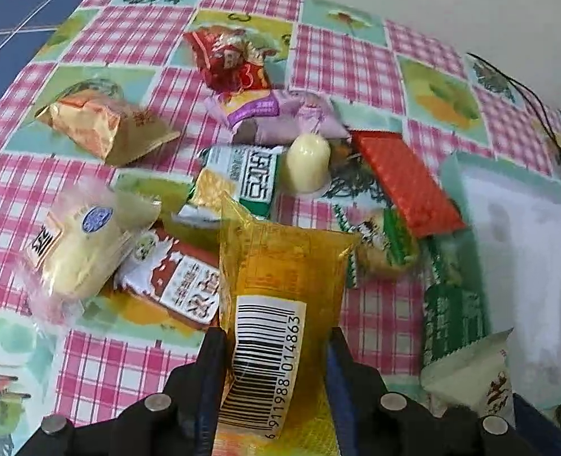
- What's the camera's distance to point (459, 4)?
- 38.6 centimetres
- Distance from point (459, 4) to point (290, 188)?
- 41.7 centimetres
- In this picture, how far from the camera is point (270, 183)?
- 22.8 centimetres
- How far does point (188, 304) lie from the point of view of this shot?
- 18.4 centimetres
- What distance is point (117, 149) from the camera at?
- 20.9 centimetres
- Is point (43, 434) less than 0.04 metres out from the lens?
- no
